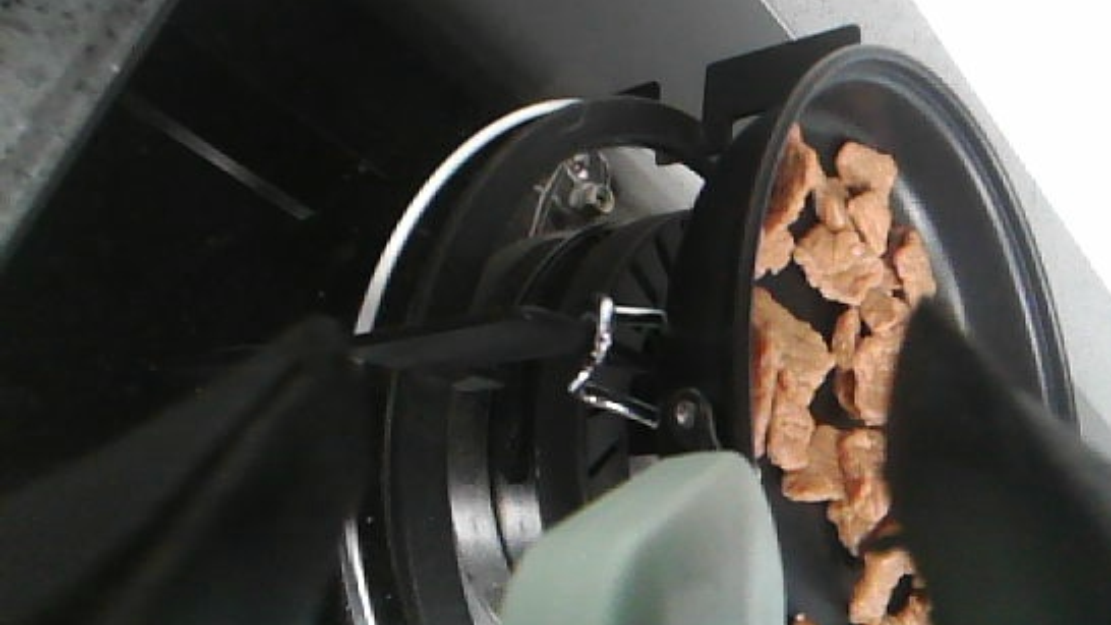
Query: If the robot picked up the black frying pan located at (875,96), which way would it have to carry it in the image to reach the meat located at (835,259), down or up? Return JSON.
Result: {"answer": "down"}
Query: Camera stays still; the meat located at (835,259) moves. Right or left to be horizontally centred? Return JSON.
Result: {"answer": "left"}
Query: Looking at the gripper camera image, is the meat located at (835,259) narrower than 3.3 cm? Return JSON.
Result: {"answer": true}
